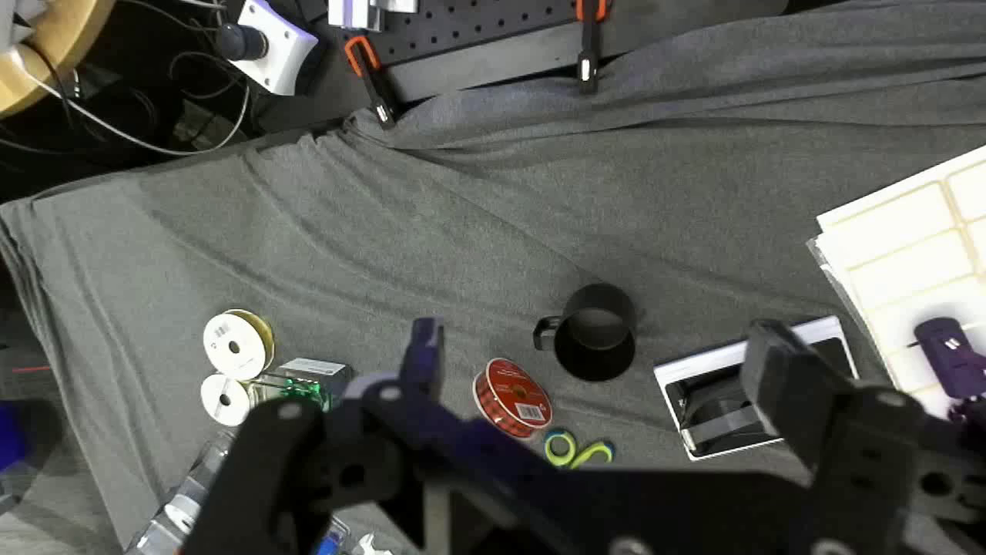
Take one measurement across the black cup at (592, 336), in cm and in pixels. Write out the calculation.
Real span ≈ 10.1 cm
Edge pixels: (560, 363), (632, 305)
Apparent span = √((632 - 560)² + (363 - 305)²) = 92 px
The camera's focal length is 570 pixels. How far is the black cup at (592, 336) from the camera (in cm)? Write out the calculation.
Depth = focal length × real span / apparent span = 570 × 10.1 / 92 = 62.6 cm
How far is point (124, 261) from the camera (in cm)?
82.7
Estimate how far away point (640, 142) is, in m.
0.600
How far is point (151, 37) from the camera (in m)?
1.444
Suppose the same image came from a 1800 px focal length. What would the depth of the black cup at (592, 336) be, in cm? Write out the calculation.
Depth = focal length × real span / apparent span = 1800 × 10.1 / 92 = 197.6 cm
